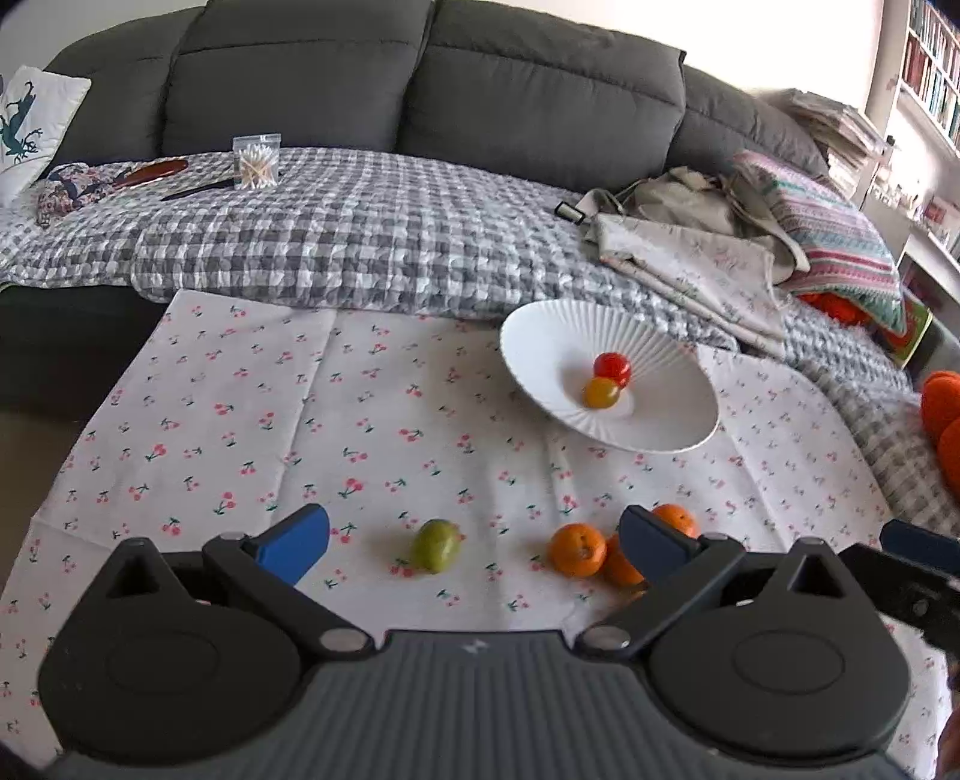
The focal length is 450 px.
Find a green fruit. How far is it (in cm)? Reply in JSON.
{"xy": [435, 551], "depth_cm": 24.5}
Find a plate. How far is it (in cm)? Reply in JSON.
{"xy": [668, 410], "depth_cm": 38.5}
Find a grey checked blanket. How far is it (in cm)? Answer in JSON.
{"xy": [378, 231], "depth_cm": 45.0}
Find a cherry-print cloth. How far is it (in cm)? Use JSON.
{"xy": [248, 413], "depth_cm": 31.7}
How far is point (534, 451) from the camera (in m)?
0.340
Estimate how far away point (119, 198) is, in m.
0.500
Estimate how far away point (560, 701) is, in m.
0.046
